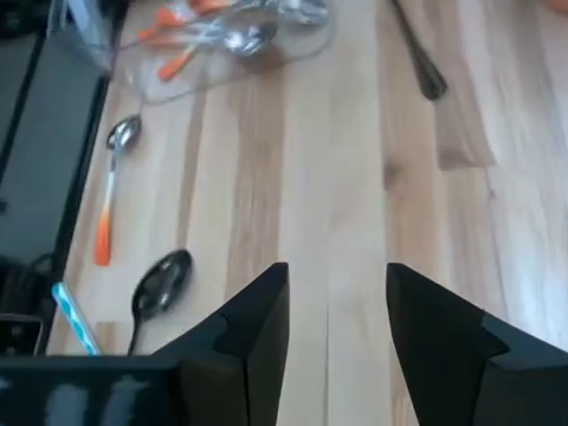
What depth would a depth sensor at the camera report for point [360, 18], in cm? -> Approximately 37.2 cm.
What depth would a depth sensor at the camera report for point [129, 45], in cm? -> Approximately 48.2 cm.
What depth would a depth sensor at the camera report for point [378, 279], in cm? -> Approximately 28.1 cm.
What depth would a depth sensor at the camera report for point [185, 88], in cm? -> Approximately 42.3 cm.
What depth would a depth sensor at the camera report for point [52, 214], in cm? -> Approximately 42.8 cm.
